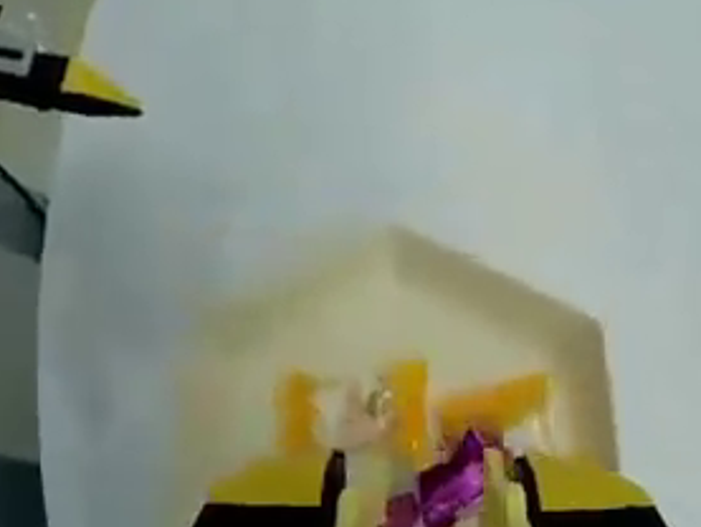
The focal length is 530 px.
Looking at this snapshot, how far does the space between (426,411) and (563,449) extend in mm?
68

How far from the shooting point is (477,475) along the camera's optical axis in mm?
216

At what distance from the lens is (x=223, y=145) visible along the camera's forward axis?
13.79 inches

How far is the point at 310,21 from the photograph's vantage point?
0.393m

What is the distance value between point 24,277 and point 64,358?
89 mm

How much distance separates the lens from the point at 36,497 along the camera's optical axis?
29.1cm

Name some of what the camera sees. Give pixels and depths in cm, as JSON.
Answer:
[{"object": "tray", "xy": [393, 300], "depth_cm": 27.8}, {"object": "purple candy", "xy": [449, 495], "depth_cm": 21.5}]

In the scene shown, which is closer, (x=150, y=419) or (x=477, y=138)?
(x=150, y=419)

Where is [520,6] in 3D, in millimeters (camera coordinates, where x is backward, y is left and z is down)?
(-374, -130, -204)

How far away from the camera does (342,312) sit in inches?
10.94

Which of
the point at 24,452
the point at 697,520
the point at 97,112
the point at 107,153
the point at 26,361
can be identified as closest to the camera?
the point at 697,520

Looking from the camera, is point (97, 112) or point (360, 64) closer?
point (97, 112)

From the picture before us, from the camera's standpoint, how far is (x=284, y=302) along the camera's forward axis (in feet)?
0.881

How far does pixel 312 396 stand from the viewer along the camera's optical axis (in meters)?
0.251

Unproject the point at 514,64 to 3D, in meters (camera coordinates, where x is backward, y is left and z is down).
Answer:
(-0.348, -0.114, -0.141)

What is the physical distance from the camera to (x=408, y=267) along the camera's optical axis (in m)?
0.275

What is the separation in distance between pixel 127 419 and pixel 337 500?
0.763 feet
